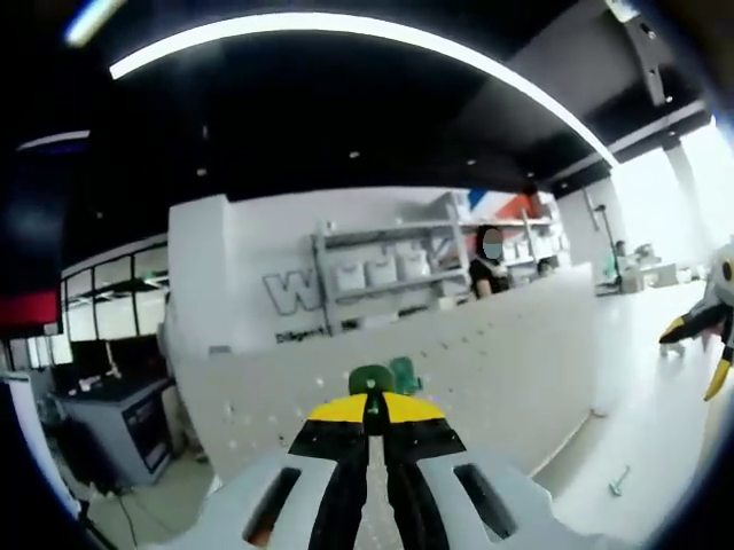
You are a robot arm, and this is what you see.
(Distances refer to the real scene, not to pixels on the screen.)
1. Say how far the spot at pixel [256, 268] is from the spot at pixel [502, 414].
~2676 millimeters
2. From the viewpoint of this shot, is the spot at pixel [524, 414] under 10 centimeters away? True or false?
false
